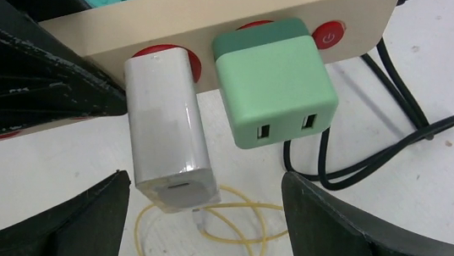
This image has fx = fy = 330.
Taking the white charger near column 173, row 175 as the reference point, is the green plug to the right or to the left in the picture?
Answer:
Right
In the image, should the green plug move up or down to reach the white charger?
Answer:
Down
